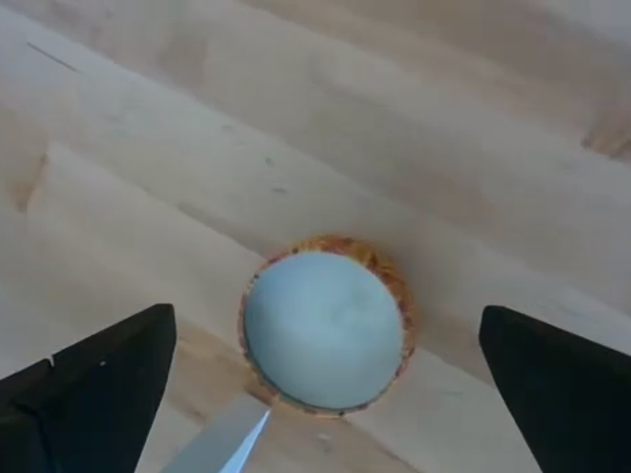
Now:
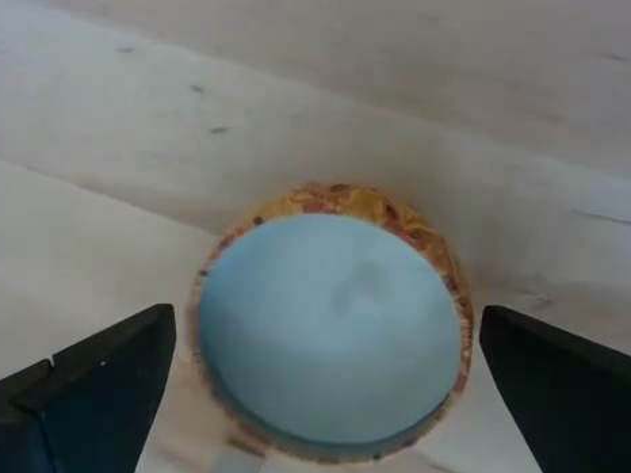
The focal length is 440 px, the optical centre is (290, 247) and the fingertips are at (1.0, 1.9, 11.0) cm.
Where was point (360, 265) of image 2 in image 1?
[351, 291]
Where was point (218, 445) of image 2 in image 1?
[240, 393]
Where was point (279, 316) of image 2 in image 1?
[297, 313]
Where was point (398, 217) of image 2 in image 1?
[377, 264]
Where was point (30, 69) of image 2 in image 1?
[163, 129]
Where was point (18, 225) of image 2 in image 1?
[131, 228]
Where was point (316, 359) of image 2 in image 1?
[314, 344]
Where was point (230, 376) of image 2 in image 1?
[257, 349]
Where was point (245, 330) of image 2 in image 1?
[275, 318]
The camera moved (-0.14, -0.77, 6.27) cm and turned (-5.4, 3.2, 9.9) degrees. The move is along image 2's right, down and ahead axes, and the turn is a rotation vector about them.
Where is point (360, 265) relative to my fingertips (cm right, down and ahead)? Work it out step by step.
Same point in image 1: (351, 291)
Lens distortion: small
Corrected for the turn = (351, 291) rotated by (5.4, -3.2, -9.9) degrees = (329, 241)
Disparity in x = 329 − 360 = -31 px
Pixels from centre = 329 − 290 = 39 px
Depth = (focal length × move right − pixels from centre × move ahead) / disparity = (440 × (-0.14) − 39 × 6.27) / (-31) = (-61.6 − 244.53) / (-31) = -306.13 / (-31) = 9.9 cm
Right of the camera = (x − centre x) × depth / focal length = (360 − 290) × 9.9 / 440 = 1.6 cm
Down from the camera = (y − centre y) × depth / focal length = (265 − 247) × 9.9 / 440 = 0.4 cm
From the fingertips = (right, down, depth) − fingertips = (1.6, 0.4, 9.9) − (1.0, 1.9, 11.0) = (0.6, -1.5, -1.1) cm
Would closing now pinch that exact spot? maybe
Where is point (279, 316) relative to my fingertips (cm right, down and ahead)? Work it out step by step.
Same point in image 1: (297, 313)
Lens distortion: small
Corrected for the turn = (297, 313) rotated by (5.4, -3.2, -9.9) degrees = (280, 271)
Disparity in y = 271 − 316 = -45 px
Pixels from centre = 271 − 247 = 24 px
Depth = (focal length × move down − pixels from centre × move ahead) / disparity = (440 × (-0.77) − 24 × 6.27) / (-45) = (-338.8 − 150.48) / (-45) = -489.28 / (-45) = 10.9 cm
Right of the camera = (x − centre x) × depth / focal length = (279 − 290) × 10.9 / 440 = -0.3 cm
Down from the camera = (y − centre y) × depth / focal length = (316 − 247) × 10.9 / 440 = 1.7 cm
From the fingertips = (right, down, depth) − fingertips = (-0.3, 1.7, 10.9) − (1.0, 1.9, 11.0) = (-1.3, -0.2, -0.1) cm
Would closing now pinch that exact spot? yes
